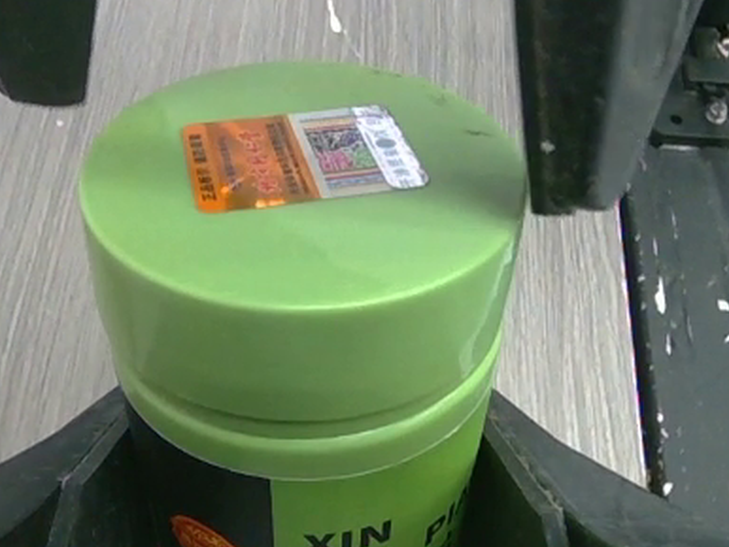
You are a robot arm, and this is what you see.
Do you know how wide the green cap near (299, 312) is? 1.7 in
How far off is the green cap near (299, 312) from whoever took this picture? 2.9 in
